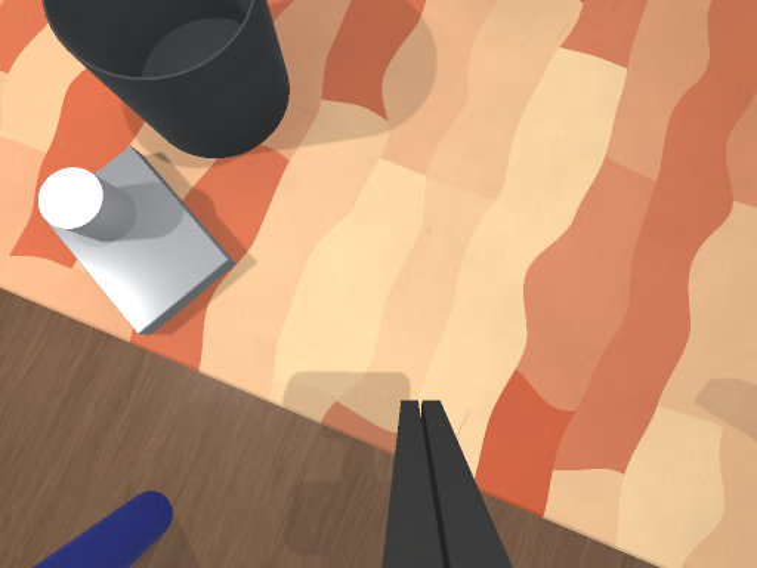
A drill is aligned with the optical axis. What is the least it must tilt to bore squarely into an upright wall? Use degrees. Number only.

83

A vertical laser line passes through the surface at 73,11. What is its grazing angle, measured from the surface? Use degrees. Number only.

0

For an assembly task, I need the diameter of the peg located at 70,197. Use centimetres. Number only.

2.9

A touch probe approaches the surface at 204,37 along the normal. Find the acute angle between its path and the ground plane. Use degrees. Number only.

90

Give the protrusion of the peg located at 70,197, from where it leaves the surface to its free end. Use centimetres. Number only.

2.7

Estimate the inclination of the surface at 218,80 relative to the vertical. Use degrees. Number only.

1

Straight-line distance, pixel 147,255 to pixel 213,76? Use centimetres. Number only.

9.8

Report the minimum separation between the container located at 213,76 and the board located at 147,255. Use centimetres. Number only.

1.5

